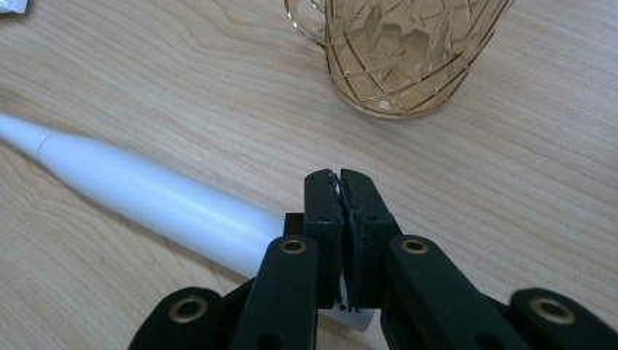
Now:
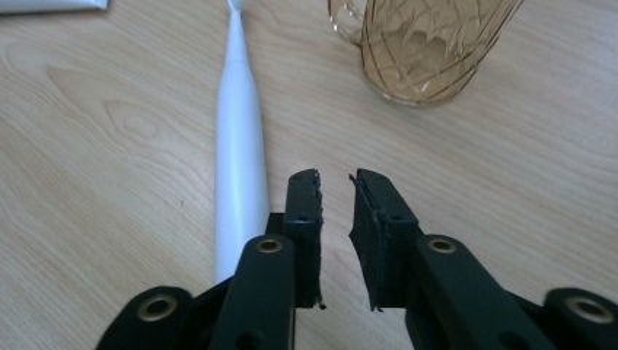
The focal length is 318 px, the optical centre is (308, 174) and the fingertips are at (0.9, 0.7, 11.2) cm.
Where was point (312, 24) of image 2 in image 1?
[271, 21]
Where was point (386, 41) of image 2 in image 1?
[351, 43]
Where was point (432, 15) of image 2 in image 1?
[406, 5]
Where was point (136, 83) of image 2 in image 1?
[56, 105]
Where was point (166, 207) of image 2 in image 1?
[83, 267]
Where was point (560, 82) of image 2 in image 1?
[570, 81]
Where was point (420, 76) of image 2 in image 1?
[398, 84]
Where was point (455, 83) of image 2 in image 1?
[442, 91]
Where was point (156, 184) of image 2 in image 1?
[72, 236]
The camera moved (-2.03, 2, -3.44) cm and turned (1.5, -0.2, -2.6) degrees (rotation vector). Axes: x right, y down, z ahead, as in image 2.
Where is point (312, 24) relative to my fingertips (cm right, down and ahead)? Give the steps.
In image 1: (271, 21)
Lens distortion: small
Corrected for the turn = (271, 21) rotated by (-1.5, 0.2, 2.6) degrees = (279, 30)
Parallax in x = 279 - 312 = -33 px
Pixels from centre = 279 - 308 = -29 px
Depth = (focal length · move right - pixels from centre · move ahead) / parallax = (318 · (-2.03) - (-29) · (-3.44)) / (-33) = (-645.54 - 99.76) / (-33) = -745.3 / (-33) = 22.6 cm
Right of the camera = (x - centre x) · depth / focal length = (312 - 308) · 22.6 / 318 = 0.3 cm
Down from the camera = (y - centre y) · depth / focal length = (24 - 174) · 22.6 / 318 = -10.7 cm
From the fingertips = (right, down, depth) - fingertips = (0.3, -10.7, 22.6) - (0.9, 0.7, 11.2) = (-0.6, -11.4, 11.4) cm
Between the fingers? no
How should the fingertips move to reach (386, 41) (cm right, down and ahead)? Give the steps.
In image 1: (351, 43)
Lens distortion: small
Corrected for the turn = (351, 43) rotated by (-1.5, 0.2, 2.6) degrees = (357, 55)
Parallax in x = 357 - 386 = -29 px
Pixels from centre = 357 - 308 = 49 px
Depth = (focal length · move right - pixels from centre · move ahead) / parallax = (318 · (-2.03) - 49 · (-3.44)) / (-29) = (-645.54 - (-168.56)) / (-29) = -476.98 / (-29) = 16.4 cm
Right of the camera = (x - centre x) · depth / focal length = (386 - 308) · 16.4 / 318 = 4.0 cm
Down from the camera = (y - centre y) · depth / focal length = (41 - 174) · 16.4 / 318 = -6.9 cm
From the fingertips = (right, down, depth) - fingertips = (4.0, -6.9, 16.4) - (0.9, 0.7, 11.2) = (3.1, -7.6, 5.2) cm
Between the fingers? no
